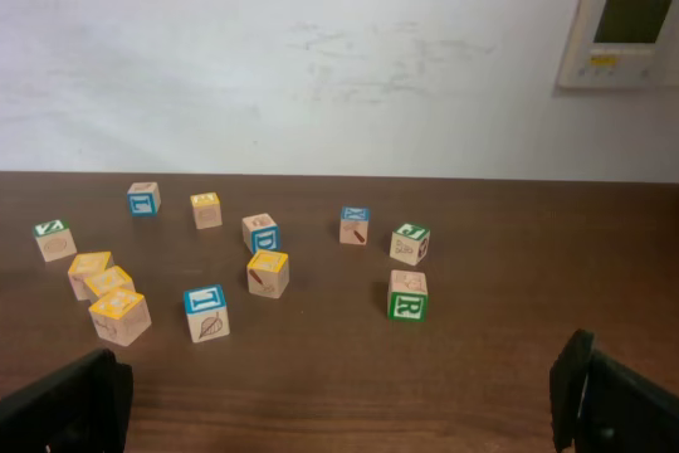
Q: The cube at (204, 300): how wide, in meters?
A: 0.028 m
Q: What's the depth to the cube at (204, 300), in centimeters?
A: 32.5 cm
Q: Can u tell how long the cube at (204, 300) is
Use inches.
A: 1.6 in
